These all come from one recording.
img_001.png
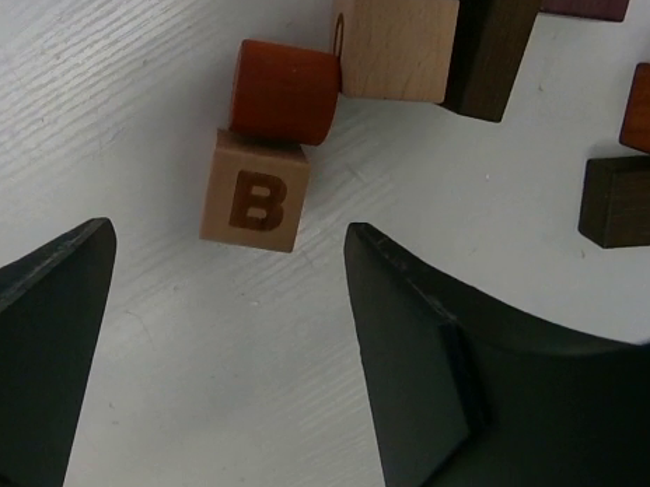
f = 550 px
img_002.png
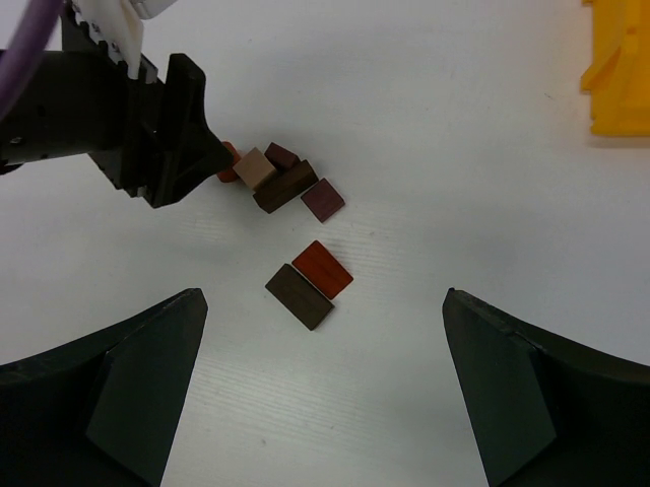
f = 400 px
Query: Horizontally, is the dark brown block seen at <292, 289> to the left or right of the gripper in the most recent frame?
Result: left
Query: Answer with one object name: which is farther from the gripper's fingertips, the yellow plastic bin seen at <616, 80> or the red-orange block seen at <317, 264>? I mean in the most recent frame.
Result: the yellow plastic bin
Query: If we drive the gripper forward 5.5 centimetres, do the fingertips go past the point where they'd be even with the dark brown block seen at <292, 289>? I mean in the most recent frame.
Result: nope
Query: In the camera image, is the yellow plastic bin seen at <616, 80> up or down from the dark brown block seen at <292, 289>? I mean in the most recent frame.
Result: up
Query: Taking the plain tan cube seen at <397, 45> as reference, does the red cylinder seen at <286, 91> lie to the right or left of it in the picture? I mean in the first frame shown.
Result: left
